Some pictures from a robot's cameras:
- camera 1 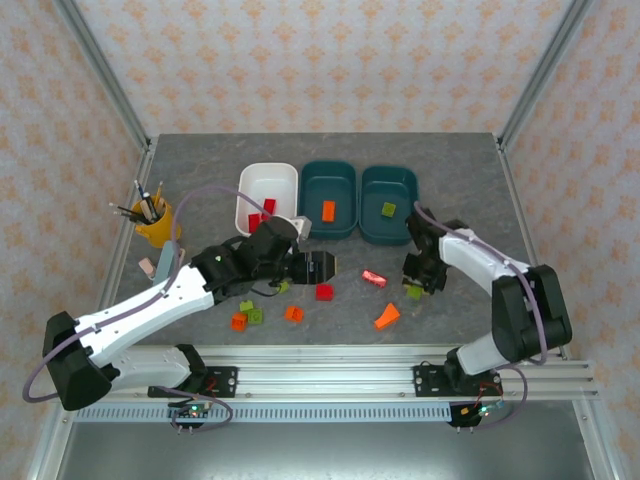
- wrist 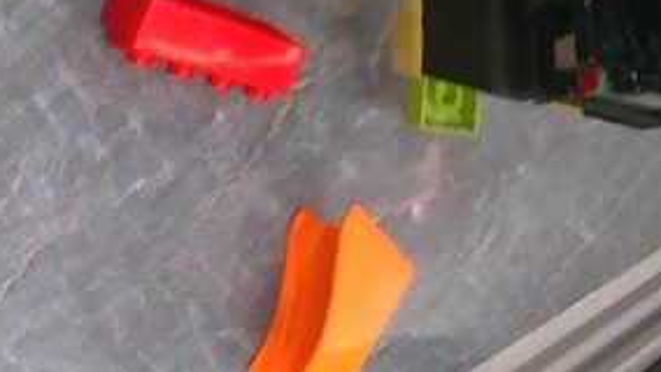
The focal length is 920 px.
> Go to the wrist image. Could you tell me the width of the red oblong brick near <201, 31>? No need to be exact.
3 centimetres
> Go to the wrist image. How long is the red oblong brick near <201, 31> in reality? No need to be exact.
7 centimetres
